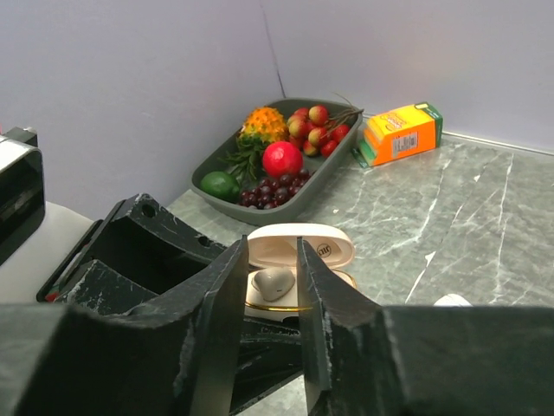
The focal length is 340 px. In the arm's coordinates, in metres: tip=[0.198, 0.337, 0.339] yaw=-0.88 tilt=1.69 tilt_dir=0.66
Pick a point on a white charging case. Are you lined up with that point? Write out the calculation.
White charging case: at (272, 244)
Going straight down, the gripper lands at: (281, 271)
Gap right in the picture ≈ -0.002 m
Gap up in the picture ≈ 0.010 m
Picture right, in the arm's axes = (cos(yaw), sin(yaw)) = (cos(-0.88), sin(-0.88)) = (0.637, -0.771)
Picture up, in the arm's axes = (-sin(yaw), cos(yaw)) = (0.771, 0.637)
Move = gap right × picture right + gap up × picture up = -0.002 × (0.637, -0.771) + 0.010 × (0.771, 0.637) = (0.006, 0.008) m
Goal = tip + move = (0.198, 0.337) + (0.006, 0.008) = (0.204, 0.345) m
Distance to move = √(0.006² + 0.008²) = 0.010 m
Lined up (within 0.02 m)? 0.010 < 0.02, so yes
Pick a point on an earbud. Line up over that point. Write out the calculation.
Earbud: at (273, 282)
Going straight down, the gripper lands at: (281, 271)
Gap right in the picture ≈ -0.003 m
Gap up in the picture ≈ -0.005 m
Picture right, in the arm's axes = (cos(yaw), sin(yaw)) = (cos(-0.88), sin(-0.88)) = (0.637, -0.771)
Picture up, in the arm's axes = (-sin(yaw), cos(yaw)) = (0.771, 0.637)
Move = gap right × picture right + gap up × picture up = -0.003 × (0.637, -0.771) + (-0.005) × (0.771, 0.637) = (-0.006, -0.001) m
Goal = tip + move = (0.198, 0.337) + (-0.006, -0.001) = (0.192, 0.336) m
Distance to move = √((-0.006)² + (-0.001)²) = 0.006 m
Lined up before moving (within 0.02 m)? 0.006 < 0.02, so yes
